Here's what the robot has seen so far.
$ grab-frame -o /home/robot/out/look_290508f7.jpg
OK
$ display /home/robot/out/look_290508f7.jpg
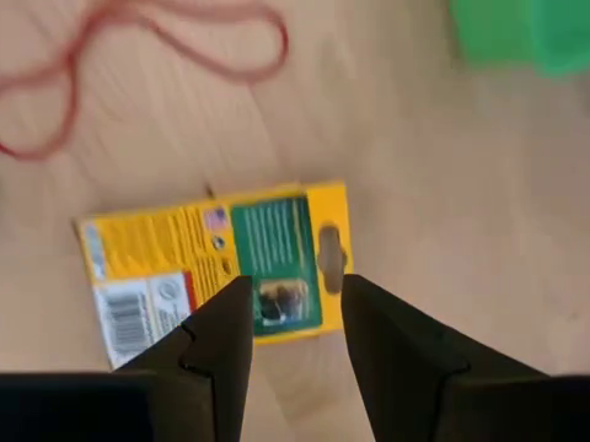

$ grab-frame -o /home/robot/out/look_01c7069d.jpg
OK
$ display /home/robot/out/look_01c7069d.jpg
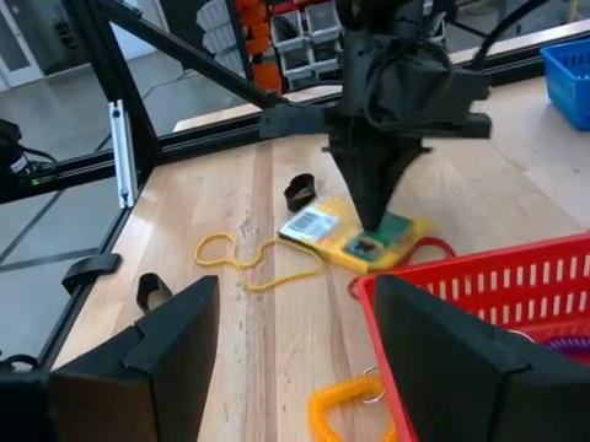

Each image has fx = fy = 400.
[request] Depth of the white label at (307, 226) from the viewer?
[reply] 0.381 m
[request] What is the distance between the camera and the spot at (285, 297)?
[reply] 0.317 m
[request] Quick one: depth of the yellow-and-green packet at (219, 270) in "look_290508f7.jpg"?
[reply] 0.178 m
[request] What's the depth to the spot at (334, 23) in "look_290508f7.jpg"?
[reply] 0.176 m
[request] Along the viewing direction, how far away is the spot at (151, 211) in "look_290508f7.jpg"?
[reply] 0.168 m
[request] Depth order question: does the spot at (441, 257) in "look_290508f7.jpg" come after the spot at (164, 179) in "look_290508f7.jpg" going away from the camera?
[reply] Yes
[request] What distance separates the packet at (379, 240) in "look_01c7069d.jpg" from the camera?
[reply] 0.345 m
